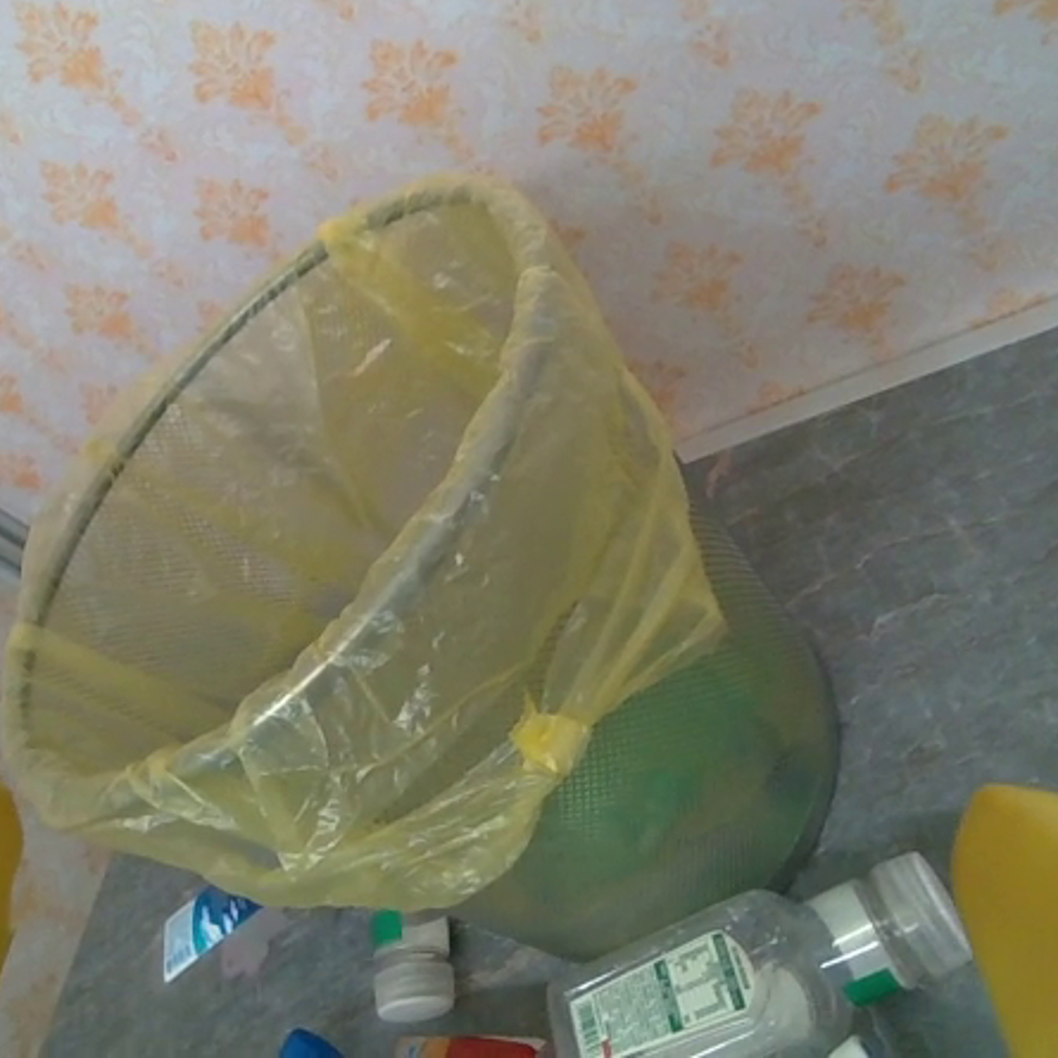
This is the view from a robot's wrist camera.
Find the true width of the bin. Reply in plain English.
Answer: 20.7 cm, roughly.
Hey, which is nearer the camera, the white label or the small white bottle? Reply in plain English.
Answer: The closer one is the white label.
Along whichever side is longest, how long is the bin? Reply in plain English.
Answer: Around 32.0 cm long.
